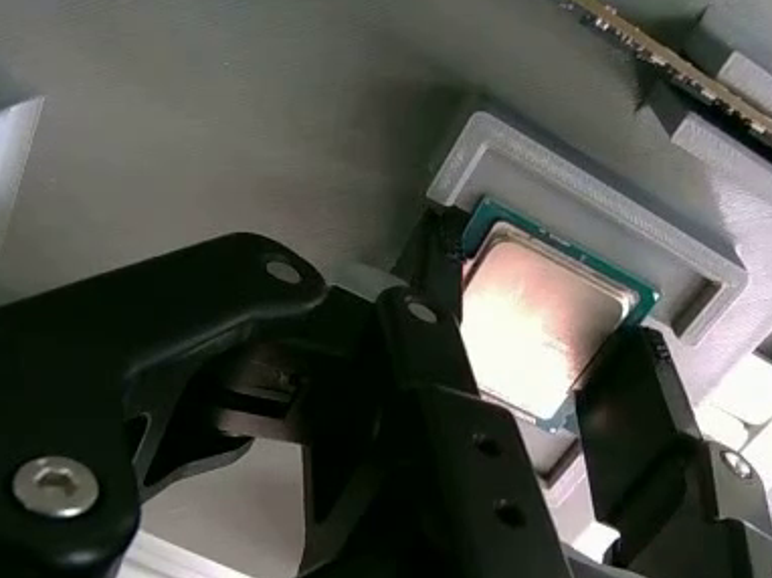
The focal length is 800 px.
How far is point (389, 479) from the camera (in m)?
0.096
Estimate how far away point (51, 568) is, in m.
0.063
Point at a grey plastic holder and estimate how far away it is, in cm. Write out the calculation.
Pixel: (538, 176)
Edge pixels: (454, 147), (730, 302)
Size in the image = sqrt((730 - 454)^2 + (302 - 147)^2) = 317 px
Physical size: about 5.7 cm
Depth = focal length * physical size / size in the image = 800 * 5.7 / 317 = 14.4 cm
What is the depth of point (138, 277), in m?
0.098
